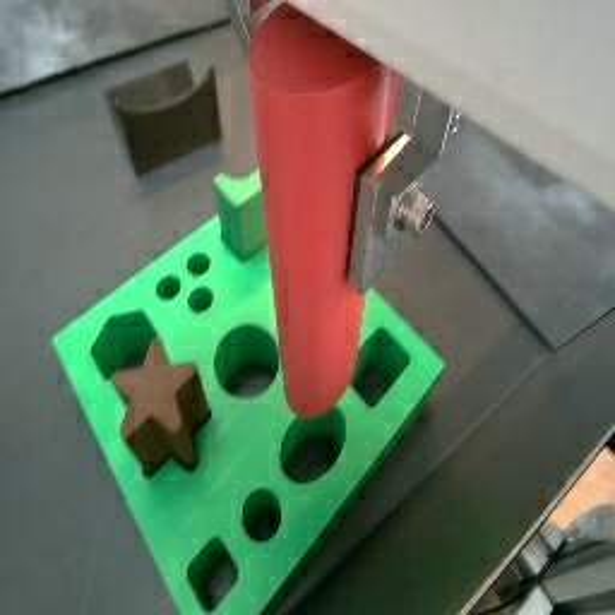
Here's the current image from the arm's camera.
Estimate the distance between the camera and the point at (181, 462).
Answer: 10.1in
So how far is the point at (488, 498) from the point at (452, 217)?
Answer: 11.3in
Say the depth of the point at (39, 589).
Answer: 10.7in
